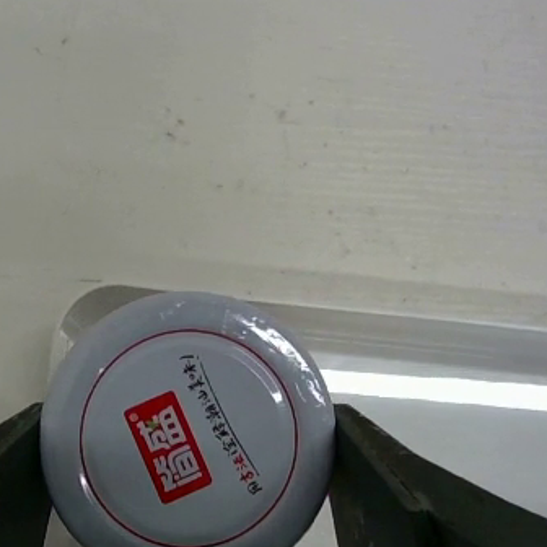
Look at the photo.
- the white-lidded jar located at (x=188, y=417) distance to camera: 12.3 cm
